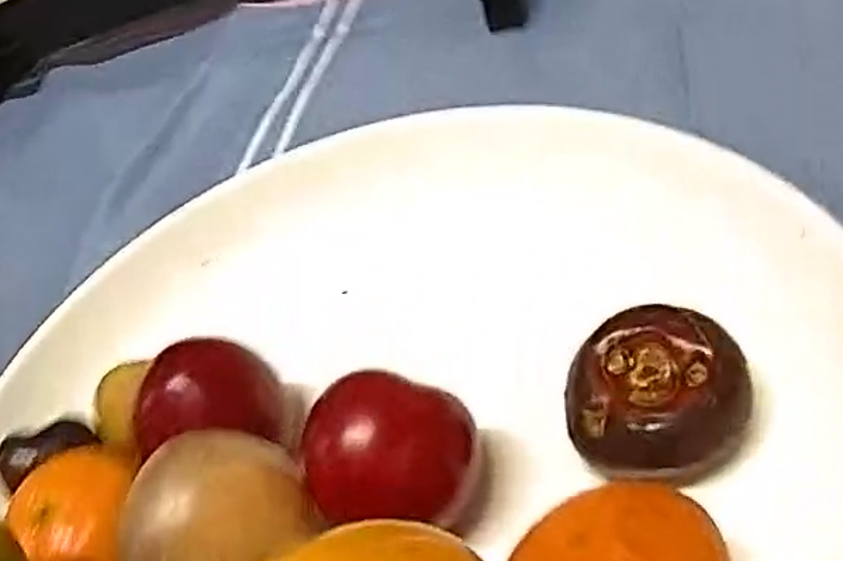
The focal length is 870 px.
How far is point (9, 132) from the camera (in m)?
0.456
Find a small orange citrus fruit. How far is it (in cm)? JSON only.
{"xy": [62, 515], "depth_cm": 19.2}
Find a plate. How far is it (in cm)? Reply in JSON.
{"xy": [445, 248], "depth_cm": 24.8}
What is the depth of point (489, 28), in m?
0.347
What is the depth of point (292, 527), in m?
0.177
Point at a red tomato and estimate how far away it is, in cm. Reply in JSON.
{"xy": [390, 445], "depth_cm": 17.7}
